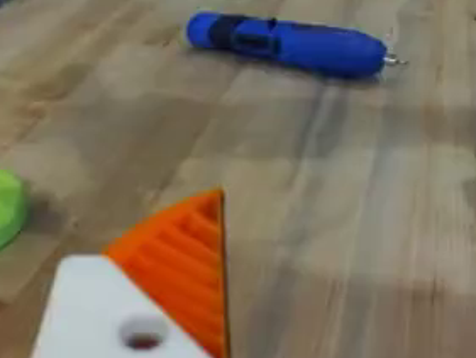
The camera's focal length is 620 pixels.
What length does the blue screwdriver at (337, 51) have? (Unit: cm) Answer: Approx. 22.7 cm.
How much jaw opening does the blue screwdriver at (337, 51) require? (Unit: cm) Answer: Approx. 4.2 cm.
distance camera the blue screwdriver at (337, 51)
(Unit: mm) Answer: Approx. 594 mm.
